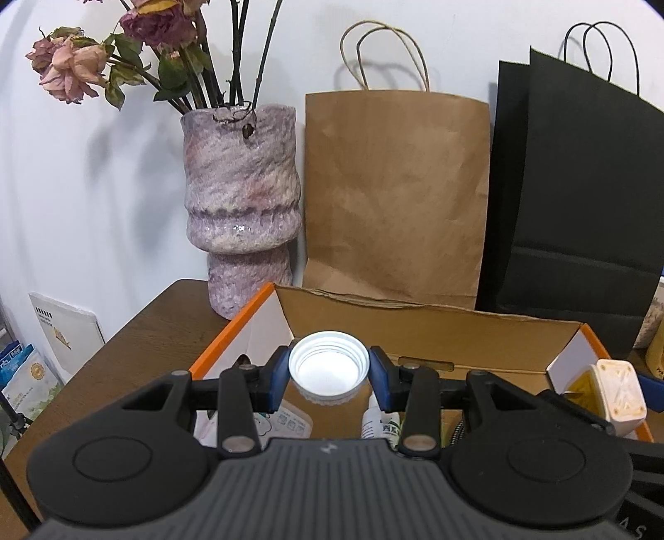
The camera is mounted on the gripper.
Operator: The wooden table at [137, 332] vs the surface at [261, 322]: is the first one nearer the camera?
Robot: No
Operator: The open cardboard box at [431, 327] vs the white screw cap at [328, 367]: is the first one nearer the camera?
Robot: No
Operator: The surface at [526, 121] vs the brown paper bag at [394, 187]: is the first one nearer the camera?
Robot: Yes
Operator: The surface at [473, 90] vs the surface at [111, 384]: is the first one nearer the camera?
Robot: No
